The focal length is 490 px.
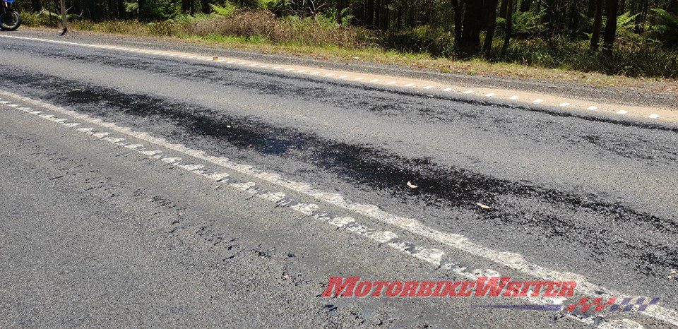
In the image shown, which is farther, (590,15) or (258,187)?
(590,15)

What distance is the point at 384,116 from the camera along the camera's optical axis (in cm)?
660

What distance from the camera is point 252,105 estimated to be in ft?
23.5

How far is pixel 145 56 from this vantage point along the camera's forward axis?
12250mm

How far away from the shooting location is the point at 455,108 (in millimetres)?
7070

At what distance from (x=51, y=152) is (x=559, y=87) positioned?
780 cm

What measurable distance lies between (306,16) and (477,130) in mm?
15712

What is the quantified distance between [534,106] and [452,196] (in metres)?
3.98

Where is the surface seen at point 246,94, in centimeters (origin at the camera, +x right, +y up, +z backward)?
(-149, 112, -787)

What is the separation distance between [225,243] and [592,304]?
2148 mm

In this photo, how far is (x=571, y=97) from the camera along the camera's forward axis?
796cm

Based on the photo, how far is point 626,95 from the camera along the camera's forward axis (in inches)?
312

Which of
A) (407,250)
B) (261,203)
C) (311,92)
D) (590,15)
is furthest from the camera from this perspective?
(590,15)

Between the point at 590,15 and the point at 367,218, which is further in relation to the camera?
the point at 590,15

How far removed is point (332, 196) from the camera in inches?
154

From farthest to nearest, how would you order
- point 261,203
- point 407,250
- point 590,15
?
point 590,15 > point 261,203 > point 407,250

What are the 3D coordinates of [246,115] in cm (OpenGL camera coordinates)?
(-124, 66, -659)

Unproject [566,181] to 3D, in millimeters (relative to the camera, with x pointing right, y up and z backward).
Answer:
(1988, -151, -4270)

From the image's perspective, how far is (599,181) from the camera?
169 inches

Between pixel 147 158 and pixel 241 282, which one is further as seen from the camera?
pixel 147 158

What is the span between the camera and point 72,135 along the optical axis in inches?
217

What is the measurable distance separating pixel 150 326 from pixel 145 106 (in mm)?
5201

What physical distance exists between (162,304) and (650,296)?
2579mm
